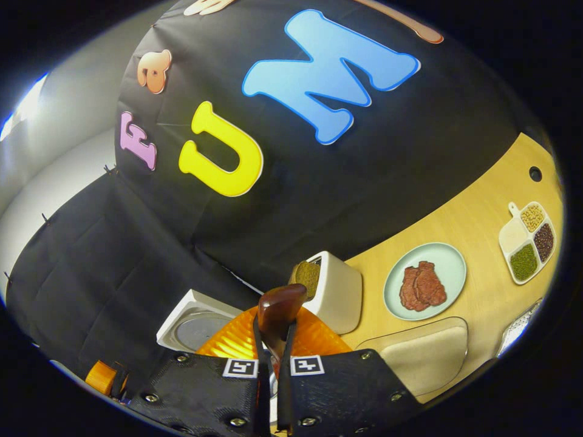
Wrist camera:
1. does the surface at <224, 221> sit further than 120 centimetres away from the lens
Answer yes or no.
No
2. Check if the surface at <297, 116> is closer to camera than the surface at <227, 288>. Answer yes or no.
Yes
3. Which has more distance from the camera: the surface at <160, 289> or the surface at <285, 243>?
The surface at <160, 289>
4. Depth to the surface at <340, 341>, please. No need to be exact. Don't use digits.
Eight centimetres
